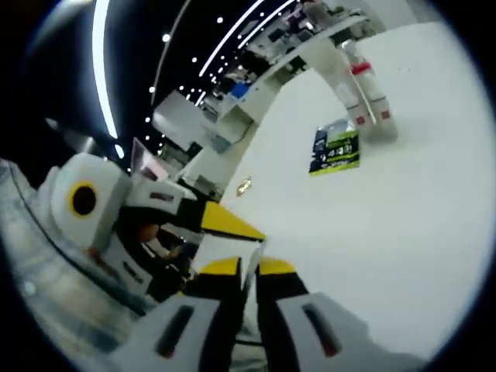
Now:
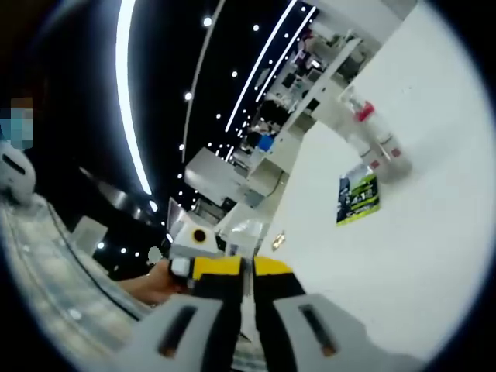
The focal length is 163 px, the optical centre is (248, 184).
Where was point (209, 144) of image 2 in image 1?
[181, 87]
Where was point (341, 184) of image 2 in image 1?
[317, 135]
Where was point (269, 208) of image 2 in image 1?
[235, 154]
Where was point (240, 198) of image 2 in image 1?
[207, 143]
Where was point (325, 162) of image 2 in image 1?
[301, 112]
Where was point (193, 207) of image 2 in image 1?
[159, 152]
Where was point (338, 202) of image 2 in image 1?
[312, 152]
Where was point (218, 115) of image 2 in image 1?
[194, 59]
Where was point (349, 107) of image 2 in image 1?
[344, 58]
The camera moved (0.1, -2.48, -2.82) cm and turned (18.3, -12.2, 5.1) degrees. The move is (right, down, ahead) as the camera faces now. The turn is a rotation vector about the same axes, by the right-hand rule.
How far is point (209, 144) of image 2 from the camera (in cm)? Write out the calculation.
Same point in image 1: (181, 87)
Lens distortion: too large to triangulate
Depth by eye ≈ 563.3 cm
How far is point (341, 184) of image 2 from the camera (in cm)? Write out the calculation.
Same point in image 1: (317, 135)
Lens distortion: too large to triangulate
Depth by eye ≈ 38.2 cm
